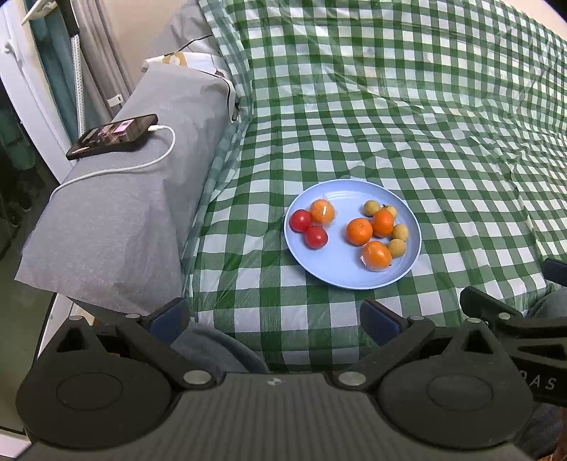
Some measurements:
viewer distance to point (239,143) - 531 millimeters
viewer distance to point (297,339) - 294 millimeters
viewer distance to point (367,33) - 494 millimeters
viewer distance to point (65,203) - 240 millimeters
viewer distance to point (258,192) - 424 millimeters
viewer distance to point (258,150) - 515 millimeters
